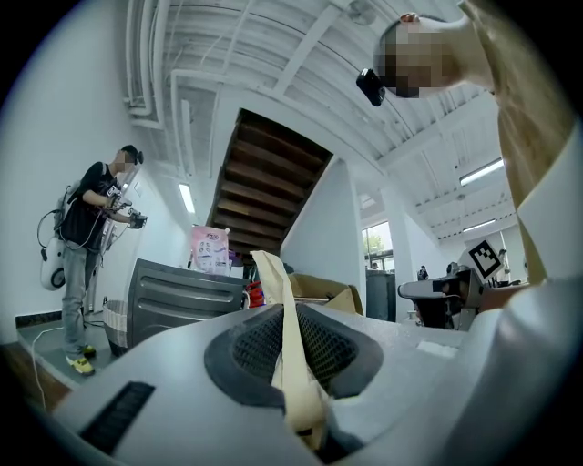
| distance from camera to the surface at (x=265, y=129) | 56in. |
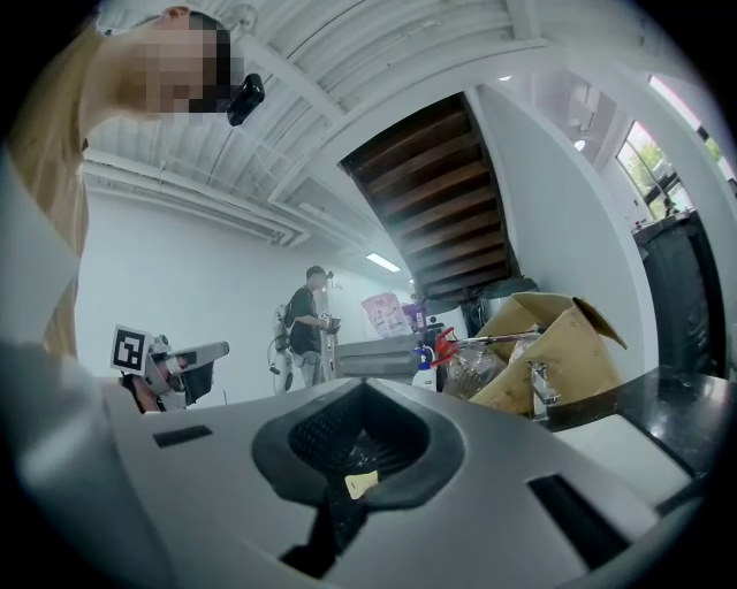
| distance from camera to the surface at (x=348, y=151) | 50in. |
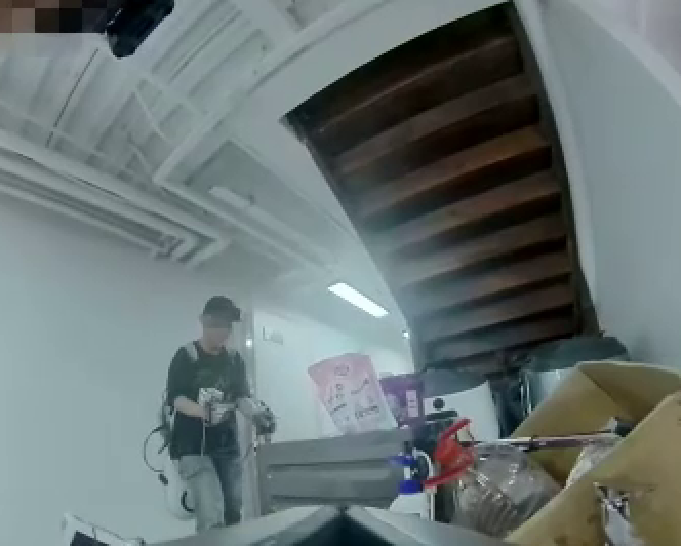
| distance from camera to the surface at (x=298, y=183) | 81in. |
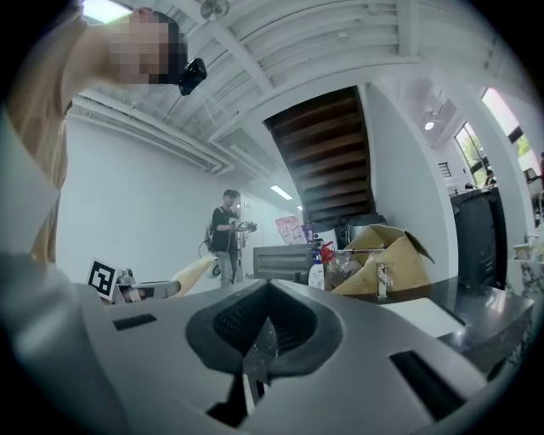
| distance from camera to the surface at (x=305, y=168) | 81in. |
